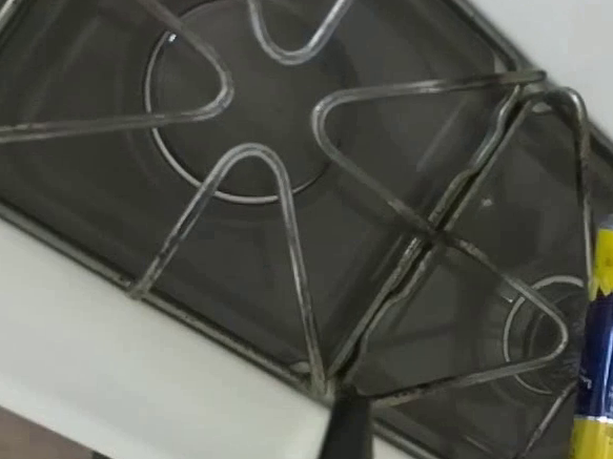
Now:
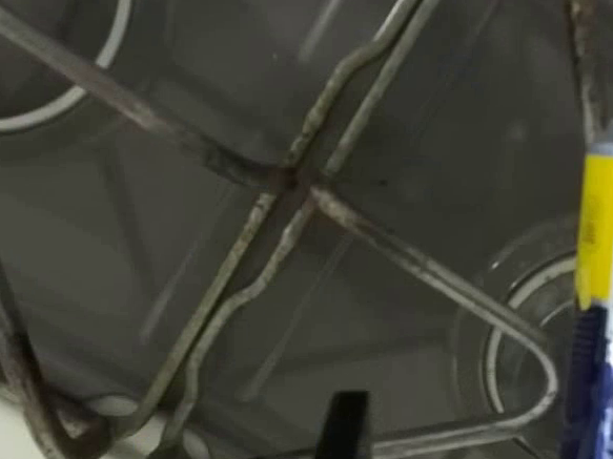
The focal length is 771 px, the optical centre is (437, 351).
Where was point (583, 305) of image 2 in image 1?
[605, 292]
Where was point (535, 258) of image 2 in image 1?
[531, 278]
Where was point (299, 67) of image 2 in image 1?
[420, 174]
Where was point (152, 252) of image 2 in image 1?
[333, 274]
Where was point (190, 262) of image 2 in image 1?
[353, 280]
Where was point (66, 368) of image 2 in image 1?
[277, 344]
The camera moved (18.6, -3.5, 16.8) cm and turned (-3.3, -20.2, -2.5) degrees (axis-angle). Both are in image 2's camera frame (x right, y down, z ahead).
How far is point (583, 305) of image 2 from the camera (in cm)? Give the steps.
Same point in image 1: (605, 292)
Lens distortion: small
Corrected for the turn = (605, 292) rotated by (3.3, 20.2, 2.5) degrees = (934, 249)
Disparity in x = 934 - 583 = 351 px
Pixels from centre = 934 - 437 = 497 px
Depth = (focal length * move right - pixels from centre * move ahead) / disparity = (771 * 18.6 - 497 * 16.8) / 351 = (14340.6 - 8349.6) / 351 = 5991 / 351 = 17.1 cm
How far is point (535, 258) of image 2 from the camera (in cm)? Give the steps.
Same point in image 1: (531, 278)
Lens distortion: small
Corrected for the turn = (531, 278) rotated by (3.3, 20.2, 2.5) degrees = (839, 232)
Disparity in x = 839 - 535 = 304 px
Pixels from centre = 839 - 437 = 402 px
Depth = (focal length * move right - pixels from centre * move ahead) / disparity = (771 * 18.6 - 402 * 16.8) / 304 = (14340.6 - 6753.6) / 304 = 7587 / 304 = 25.0 cm
